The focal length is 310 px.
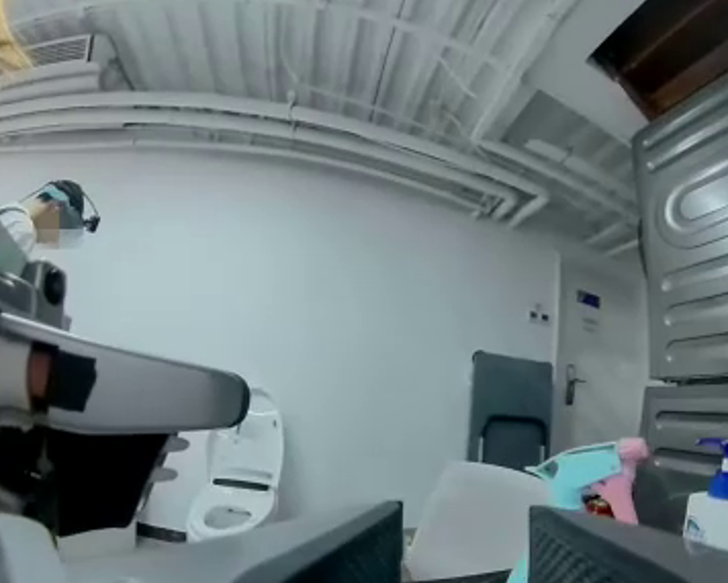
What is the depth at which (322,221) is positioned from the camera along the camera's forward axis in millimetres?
2156

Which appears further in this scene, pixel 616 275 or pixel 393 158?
pixel 616 275

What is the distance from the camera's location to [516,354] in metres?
1.99

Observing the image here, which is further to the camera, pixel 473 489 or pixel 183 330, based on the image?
pixel 183 330

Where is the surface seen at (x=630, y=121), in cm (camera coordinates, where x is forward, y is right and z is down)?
(122.7, 133.7, -103.2)

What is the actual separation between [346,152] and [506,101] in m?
1.10

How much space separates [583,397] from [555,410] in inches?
12.84

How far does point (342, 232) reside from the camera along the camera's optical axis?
7.036 ft

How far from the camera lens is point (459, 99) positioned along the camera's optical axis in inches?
71.55

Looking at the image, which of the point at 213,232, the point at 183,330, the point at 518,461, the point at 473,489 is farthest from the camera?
the point at 213,232

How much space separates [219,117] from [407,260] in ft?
4.97

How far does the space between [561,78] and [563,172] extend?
0.67 meters

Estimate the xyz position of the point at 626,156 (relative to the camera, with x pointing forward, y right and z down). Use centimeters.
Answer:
(164.9, 173.7, -107.8)

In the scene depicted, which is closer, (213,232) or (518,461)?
(518,461)

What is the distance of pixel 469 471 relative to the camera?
79.2cm

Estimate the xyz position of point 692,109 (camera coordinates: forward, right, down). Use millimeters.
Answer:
(519, 839, -592)

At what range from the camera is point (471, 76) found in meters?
1.63

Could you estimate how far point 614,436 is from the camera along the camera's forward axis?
1.85 m

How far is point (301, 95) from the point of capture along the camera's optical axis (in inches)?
80.77

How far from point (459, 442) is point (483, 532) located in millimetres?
1209

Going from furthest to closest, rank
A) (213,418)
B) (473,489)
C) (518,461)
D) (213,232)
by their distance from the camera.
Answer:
1. (213,232)
2. (518,461)
3. (473,489)
4. (213,418)

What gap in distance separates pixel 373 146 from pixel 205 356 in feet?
5.25

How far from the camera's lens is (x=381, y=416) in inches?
70.63
